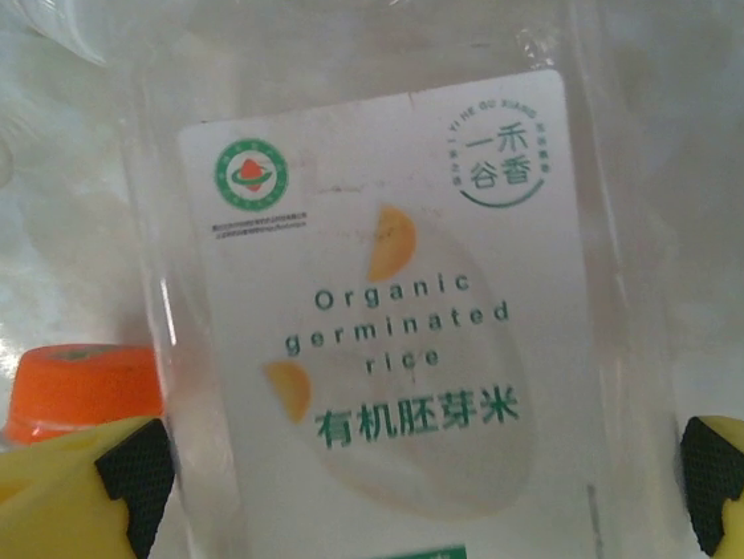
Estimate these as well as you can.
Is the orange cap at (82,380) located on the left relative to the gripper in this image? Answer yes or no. yes
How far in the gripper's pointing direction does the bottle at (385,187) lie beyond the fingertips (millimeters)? 10 mm
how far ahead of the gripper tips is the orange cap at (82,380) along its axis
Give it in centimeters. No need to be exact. 2 cm
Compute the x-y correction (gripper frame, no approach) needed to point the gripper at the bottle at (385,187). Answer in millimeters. 7 mm left, 45 mm up
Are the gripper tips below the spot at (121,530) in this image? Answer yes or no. no
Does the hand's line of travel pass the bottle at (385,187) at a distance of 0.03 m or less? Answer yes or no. no
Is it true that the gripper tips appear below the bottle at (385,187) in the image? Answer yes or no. yes
